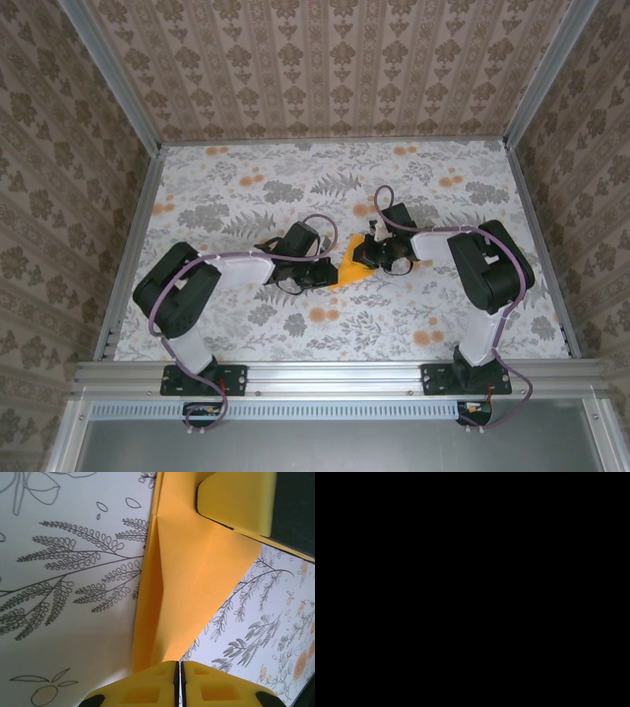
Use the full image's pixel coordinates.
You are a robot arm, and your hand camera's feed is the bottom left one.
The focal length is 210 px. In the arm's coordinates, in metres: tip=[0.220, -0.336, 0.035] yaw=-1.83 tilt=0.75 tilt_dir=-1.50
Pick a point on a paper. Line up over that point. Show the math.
Paper: at (190, 569)
Going straight down, the gripper lands at: (155, 653)
Error right in the picture ≈ 0.025 m
Error up in the picture ≈ 0.041 m
Picture right, in the arm's axes = (cos(yaw), sin(yaw)) = (cos(-1.83), sin(-1.83)) = (-0.256, -0.967)
Picture up, in the arm's axes = (-sin(yaw), cos(yaw)) = (0.967, -0.256)
Move = error right × picture right + error up × picture up = 0.025 × (-0.256, -0.967) + 0.041 × (0.967, -0.256) = (0.033, -0.035) m
Goal = tip + move = (0.220, -0.336) + (0.033, -0.035) = (0.253, -0.371) m
Distance to move = √(0.033² + (-0.035)²) = 0.048 m
Already lined up (within 0.02 m)? 0.048 ≥ 0.02, so no
